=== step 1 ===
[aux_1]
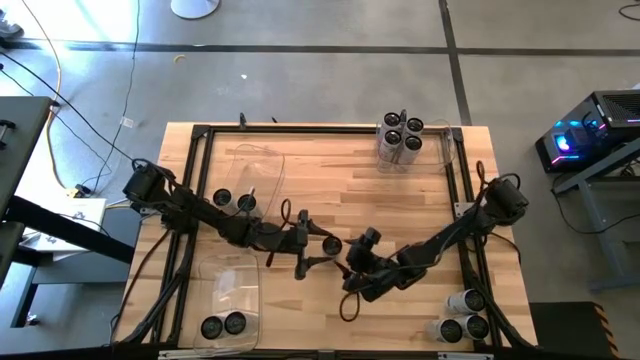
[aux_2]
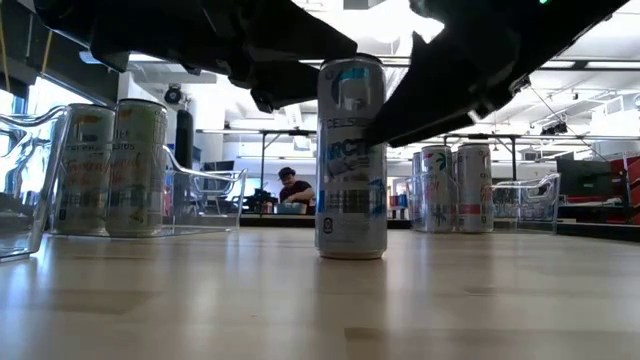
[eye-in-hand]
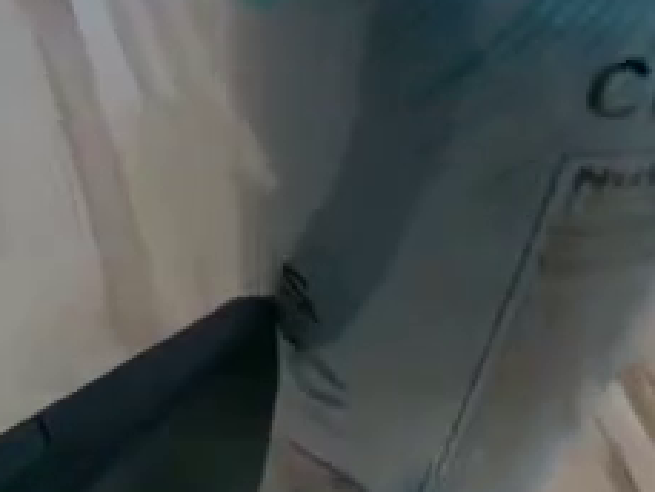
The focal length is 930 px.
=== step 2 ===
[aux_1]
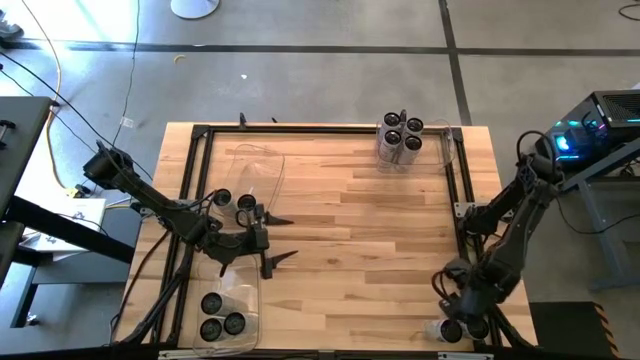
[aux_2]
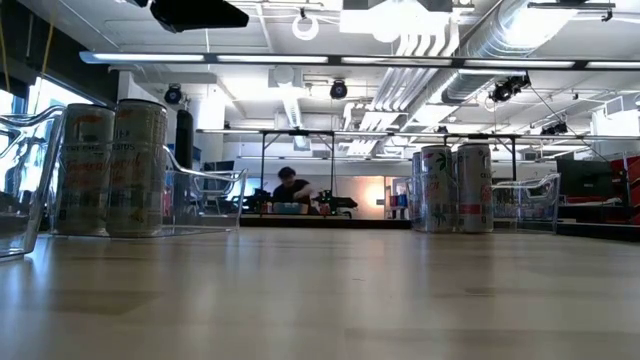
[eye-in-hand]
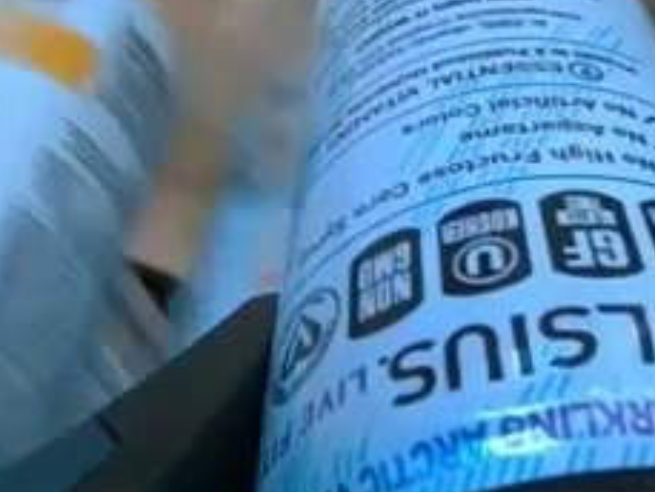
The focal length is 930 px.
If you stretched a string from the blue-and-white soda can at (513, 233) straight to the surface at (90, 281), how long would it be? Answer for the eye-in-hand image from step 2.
about 9.1 cm
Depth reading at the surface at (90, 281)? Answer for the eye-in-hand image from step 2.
about 15.0 cm
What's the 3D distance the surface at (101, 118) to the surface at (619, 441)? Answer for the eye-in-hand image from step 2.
about 12.8 cm
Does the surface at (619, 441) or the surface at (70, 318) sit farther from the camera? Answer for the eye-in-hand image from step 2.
the surface at (70, 318)
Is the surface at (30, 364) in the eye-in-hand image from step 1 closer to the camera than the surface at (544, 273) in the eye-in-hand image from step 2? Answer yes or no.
no
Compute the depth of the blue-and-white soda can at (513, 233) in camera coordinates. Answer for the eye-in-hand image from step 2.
about 7.5 cm
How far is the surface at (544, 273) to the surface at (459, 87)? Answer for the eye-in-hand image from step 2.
about 2.7 cm
